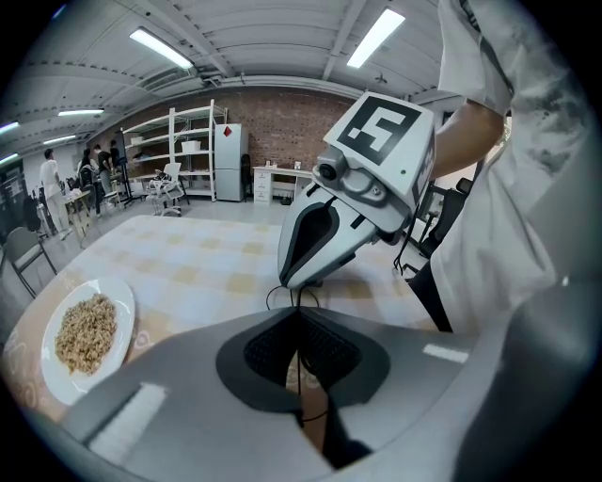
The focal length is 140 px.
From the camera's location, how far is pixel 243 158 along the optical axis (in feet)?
8.352

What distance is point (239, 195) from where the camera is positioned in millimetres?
2674

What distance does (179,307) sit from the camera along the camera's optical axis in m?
0.111

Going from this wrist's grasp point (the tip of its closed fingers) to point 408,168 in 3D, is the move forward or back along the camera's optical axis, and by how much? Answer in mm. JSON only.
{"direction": "back", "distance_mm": 42}

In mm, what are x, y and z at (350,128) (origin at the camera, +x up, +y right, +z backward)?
(90, 46, -96)

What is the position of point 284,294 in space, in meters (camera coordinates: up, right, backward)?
(-0.065, -0.012, -0.151)

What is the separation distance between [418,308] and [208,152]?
323.3 centimetres

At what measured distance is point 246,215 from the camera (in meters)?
2.300

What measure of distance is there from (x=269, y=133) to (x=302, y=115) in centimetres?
79.3

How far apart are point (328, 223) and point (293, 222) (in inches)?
1.51

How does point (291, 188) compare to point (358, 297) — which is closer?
point (358, 297)

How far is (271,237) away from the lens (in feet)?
0.820

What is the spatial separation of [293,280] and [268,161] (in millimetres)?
3250

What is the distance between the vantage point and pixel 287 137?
8.690 ft

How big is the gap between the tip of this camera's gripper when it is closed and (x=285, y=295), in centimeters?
4.6

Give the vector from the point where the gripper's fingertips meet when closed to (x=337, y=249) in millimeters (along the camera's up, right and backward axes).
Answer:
(43, 28, -8)

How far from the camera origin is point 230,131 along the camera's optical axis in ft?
6.775

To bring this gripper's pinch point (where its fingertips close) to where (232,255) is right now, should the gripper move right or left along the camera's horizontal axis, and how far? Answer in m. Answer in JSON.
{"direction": "left", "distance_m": 0.098}

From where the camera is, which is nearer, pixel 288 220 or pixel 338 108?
pixel 288 220

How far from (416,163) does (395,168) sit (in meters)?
0.014

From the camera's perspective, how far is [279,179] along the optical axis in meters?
2.890

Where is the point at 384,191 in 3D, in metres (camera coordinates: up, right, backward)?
(0.035, 0.069, -0.096)

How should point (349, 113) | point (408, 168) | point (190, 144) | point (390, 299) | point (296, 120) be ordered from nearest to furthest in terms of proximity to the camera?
point (408, 168) < point (349, 113) < point (390, 299) < point (190, 144) < point (296, 120)

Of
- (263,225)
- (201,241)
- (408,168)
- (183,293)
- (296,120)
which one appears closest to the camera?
(408,168)

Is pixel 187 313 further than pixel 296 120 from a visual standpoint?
No

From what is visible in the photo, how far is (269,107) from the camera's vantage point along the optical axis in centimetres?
230.3

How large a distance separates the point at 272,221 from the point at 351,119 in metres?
2.129
